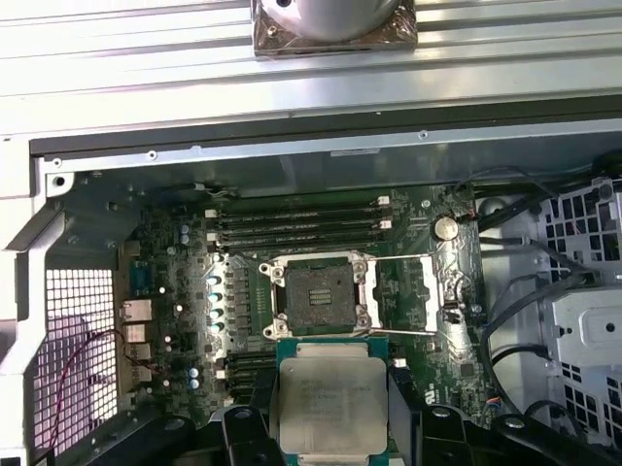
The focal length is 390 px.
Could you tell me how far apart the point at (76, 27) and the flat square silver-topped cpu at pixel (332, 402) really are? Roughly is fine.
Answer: 0.43 m.
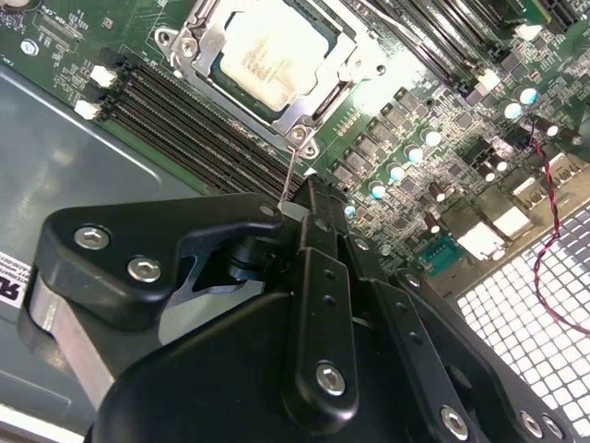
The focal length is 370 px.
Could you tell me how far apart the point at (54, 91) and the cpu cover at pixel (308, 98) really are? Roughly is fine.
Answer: 0.14 m.
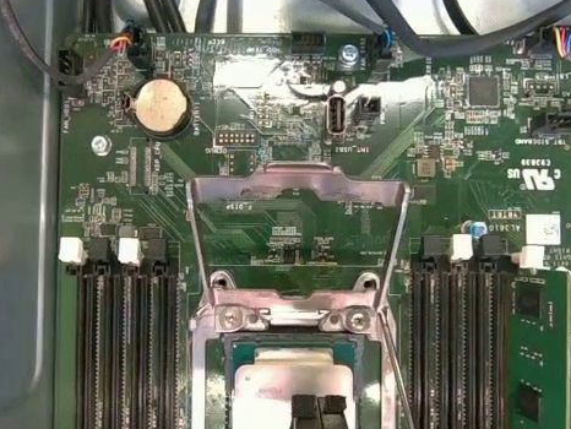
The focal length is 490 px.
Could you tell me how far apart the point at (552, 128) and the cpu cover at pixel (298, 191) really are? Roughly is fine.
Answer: 0.10 m.
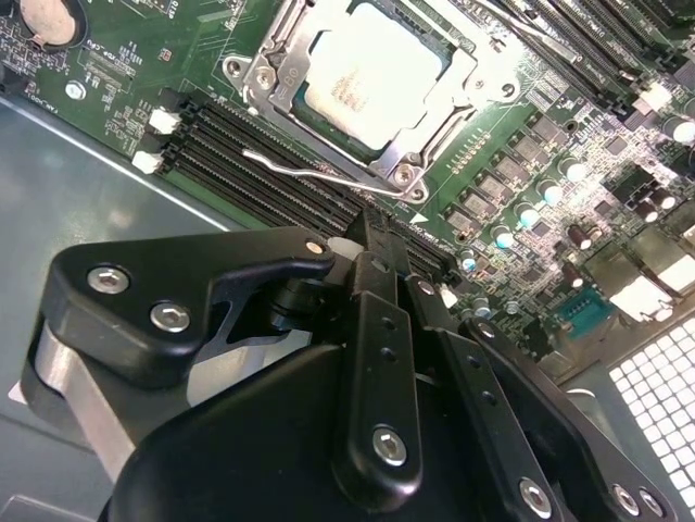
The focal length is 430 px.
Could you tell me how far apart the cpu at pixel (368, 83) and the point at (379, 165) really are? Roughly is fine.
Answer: 0.03 m.
